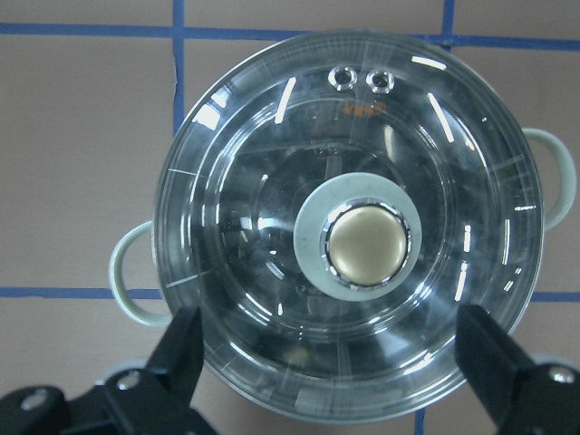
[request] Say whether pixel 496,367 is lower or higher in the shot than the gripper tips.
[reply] lower
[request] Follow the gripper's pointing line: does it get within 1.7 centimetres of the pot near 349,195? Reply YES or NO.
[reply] NO
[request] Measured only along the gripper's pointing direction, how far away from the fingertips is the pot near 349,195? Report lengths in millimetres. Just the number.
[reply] 65
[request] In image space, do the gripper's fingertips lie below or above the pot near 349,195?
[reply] below
